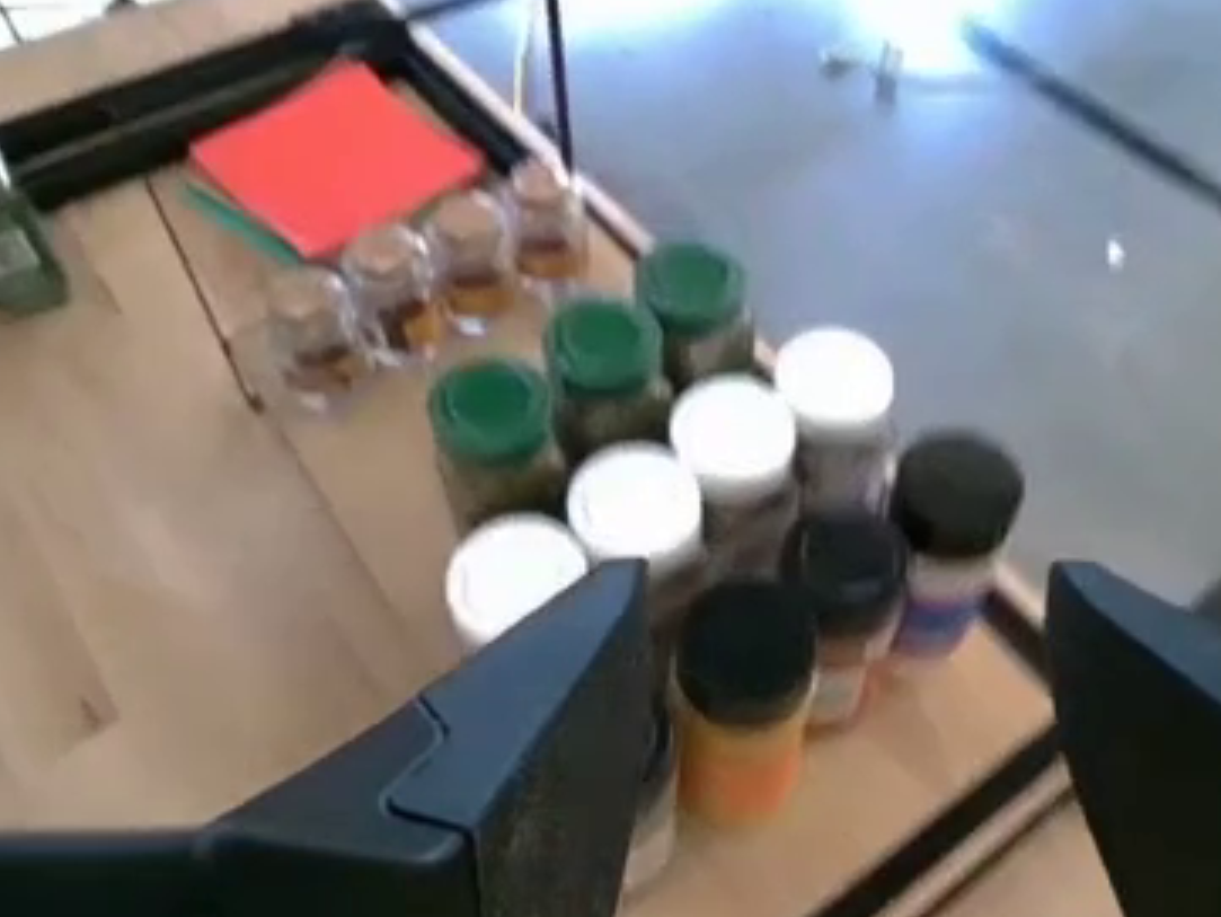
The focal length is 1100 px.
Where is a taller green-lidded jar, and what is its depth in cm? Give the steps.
Location: (688, 282)
Endpoints: (662, 321), (746, 295)
Apparent size = sqrt((746 - 662)^2 + (321 - 295)^2) = 88 px
Actual size ≈ 3.4 cm
Depth = focal length * actual size / apparent size = 1100 * 3.4 / 88 = 42.5 cm
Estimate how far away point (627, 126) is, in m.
2.05
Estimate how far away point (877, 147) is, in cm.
204.7
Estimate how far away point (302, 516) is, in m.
0.53
